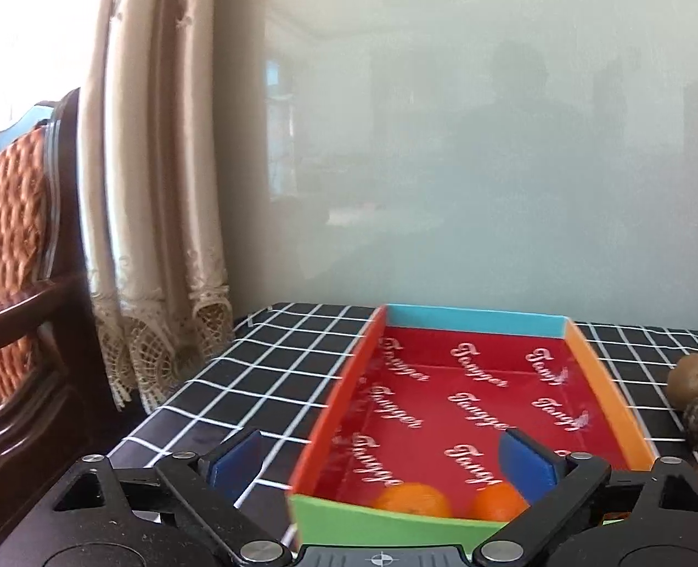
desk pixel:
(251, 372)
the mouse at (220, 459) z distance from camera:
not found
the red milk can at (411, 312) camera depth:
not visible
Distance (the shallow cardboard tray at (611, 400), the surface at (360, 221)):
42.7 centimeters
